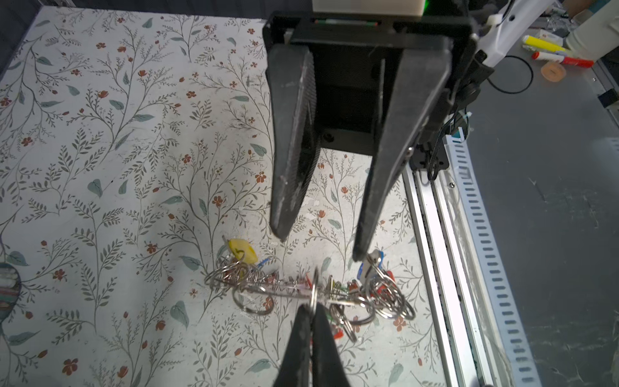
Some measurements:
Report the depth value at the yellow tag at (241,249). roughly 321 millimetres
How far is the yellow tag at (241,249) displaced sideways from the gripper fingers? left by 97 millimetres
